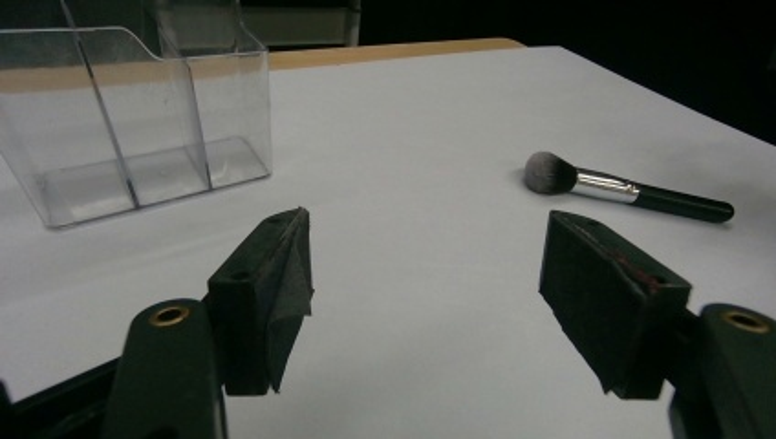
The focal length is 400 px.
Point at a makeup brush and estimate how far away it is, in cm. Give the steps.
Position in the image: (553, 176)
Endpoints: (525, 169), (729, 203)
Span in the image = sqrt((729 - 525)**2 + (203 - 169)**2) = 207 px
True span ~ 16.4 cm
Distance from the camera = focal length * true span / span in the image = 400 * 16.4 / 207 = 31.7 cm
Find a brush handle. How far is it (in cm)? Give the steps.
Position in the image: (656, 198)
Endpoints: (639, 195), (732, 215)
Span in the image = sqrt((732 - 639)**2 + (215 - 195)**2) = 95 px
True span ~ 7.5 cm
Distance from the camera = focal length * true span / span in the image = 400 * 7.5 / 95 = 31.6 cm
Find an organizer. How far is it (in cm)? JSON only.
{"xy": [136, 77], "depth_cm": 18.8}
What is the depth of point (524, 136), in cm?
38.0
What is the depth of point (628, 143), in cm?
40.2
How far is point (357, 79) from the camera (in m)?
0.42
